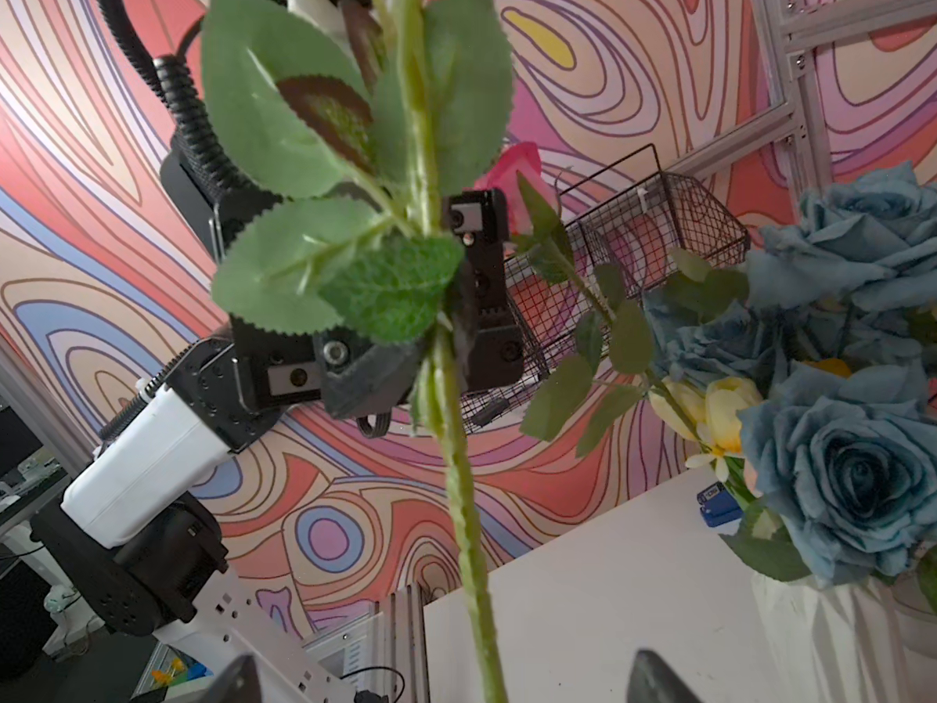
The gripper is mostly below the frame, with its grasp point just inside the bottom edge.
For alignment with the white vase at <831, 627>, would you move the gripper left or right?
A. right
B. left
A

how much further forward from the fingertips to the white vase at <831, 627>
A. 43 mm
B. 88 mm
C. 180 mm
C

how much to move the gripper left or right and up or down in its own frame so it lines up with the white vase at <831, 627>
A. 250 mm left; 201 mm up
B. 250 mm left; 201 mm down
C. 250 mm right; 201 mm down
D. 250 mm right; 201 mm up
C

